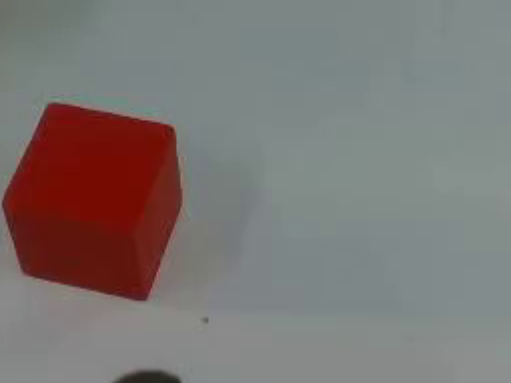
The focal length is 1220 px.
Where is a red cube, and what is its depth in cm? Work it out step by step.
Location: (95, 197)
Edges: (74, 285), (112, 113)
Apparent size = sqrt((112 - 74)^2 + (285 - 113)^2) = 176 px
Real size: about 6.6 cm
Depth = focal length * real size / apparent size = 1220 * 6.6 / 176 = 45.8 cm
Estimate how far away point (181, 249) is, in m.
0.47
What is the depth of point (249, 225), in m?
0.47
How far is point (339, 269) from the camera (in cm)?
46.0
